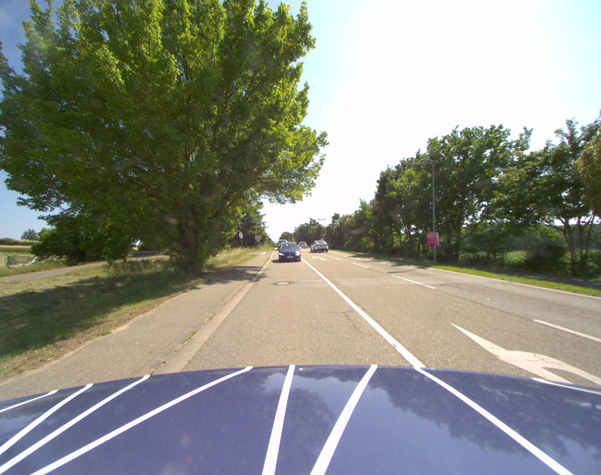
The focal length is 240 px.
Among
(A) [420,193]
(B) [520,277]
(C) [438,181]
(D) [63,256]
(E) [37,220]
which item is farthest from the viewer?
(D) [63,256]

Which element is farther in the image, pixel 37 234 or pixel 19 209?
pixel 37 234

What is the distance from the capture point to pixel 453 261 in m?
19.8

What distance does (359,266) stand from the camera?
50.8 feet

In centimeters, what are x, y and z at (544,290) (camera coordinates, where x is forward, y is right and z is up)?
(753, 737, -160)

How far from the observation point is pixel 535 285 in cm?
908

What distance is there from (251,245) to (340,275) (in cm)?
3800

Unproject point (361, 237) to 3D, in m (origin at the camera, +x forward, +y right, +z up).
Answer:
(48.66, 11.99, -0.08)

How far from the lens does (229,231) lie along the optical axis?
1812 centimetres

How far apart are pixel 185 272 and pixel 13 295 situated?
10278mm

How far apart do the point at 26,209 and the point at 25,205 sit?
0.58ft

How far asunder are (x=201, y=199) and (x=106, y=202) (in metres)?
3.00

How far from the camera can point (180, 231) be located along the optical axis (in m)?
13.6

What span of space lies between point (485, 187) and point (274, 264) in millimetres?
15947

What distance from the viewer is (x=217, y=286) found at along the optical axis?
30.0 ft

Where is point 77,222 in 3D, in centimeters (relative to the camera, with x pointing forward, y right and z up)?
(1001, -951, 61)

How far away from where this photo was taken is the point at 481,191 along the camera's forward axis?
1750 centimetres

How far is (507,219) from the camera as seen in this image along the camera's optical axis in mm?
18522

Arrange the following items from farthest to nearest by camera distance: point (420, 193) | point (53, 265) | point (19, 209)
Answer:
point (53, 265) → point (420, 193) → point (19, 209)

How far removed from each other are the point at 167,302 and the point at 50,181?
7172 mm

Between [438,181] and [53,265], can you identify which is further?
[53,265]

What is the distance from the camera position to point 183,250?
1333 centimetres

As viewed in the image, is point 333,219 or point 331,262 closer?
point 331,262
